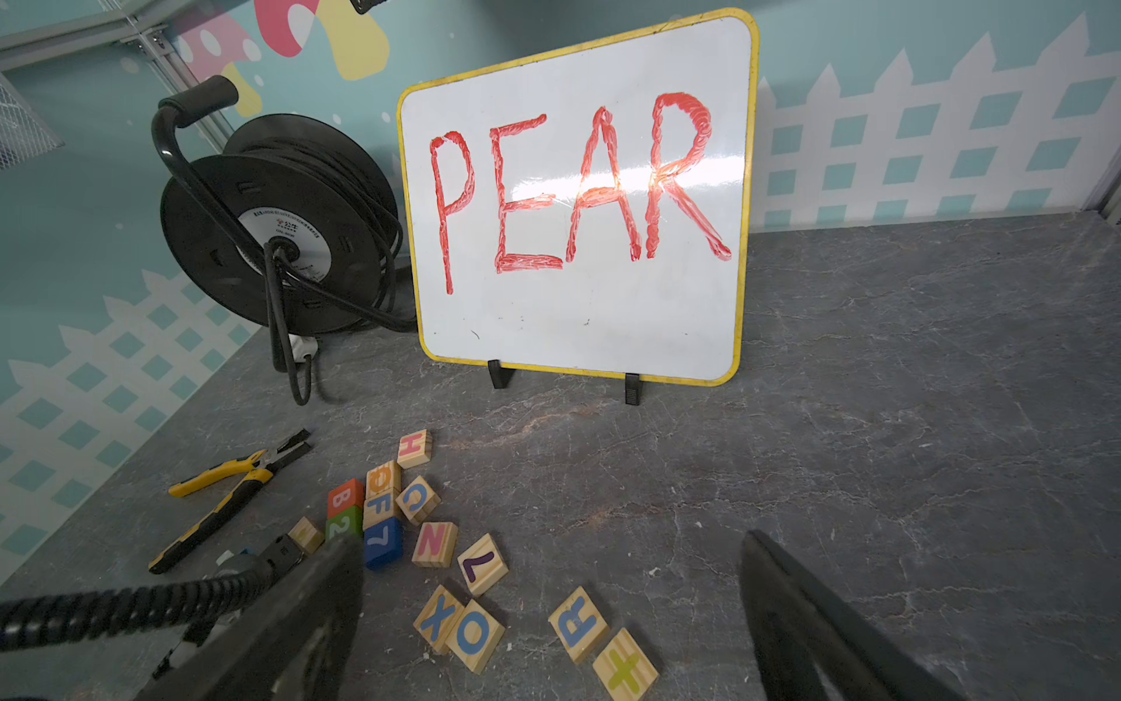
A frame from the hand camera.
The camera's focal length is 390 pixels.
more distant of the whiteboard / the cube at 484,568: The whiteboard
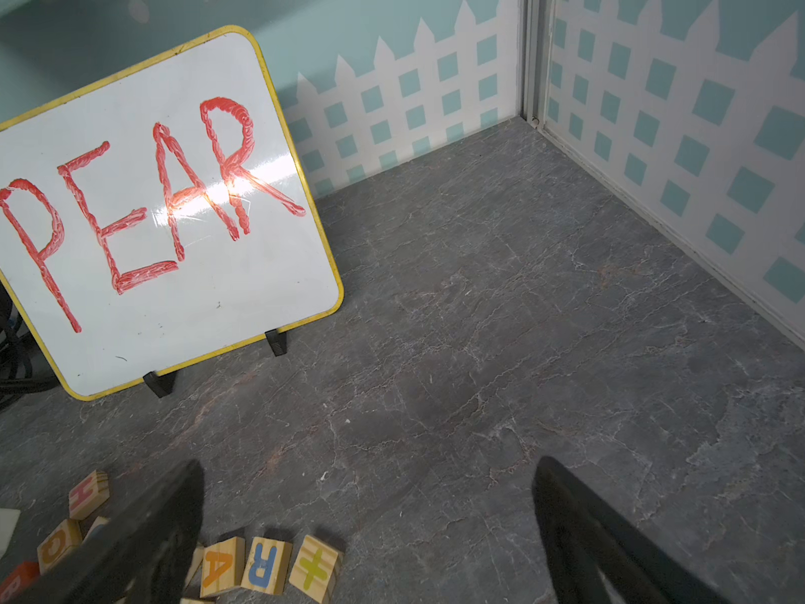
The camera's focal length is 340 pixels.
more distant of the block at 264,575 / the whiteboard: The whiteboard
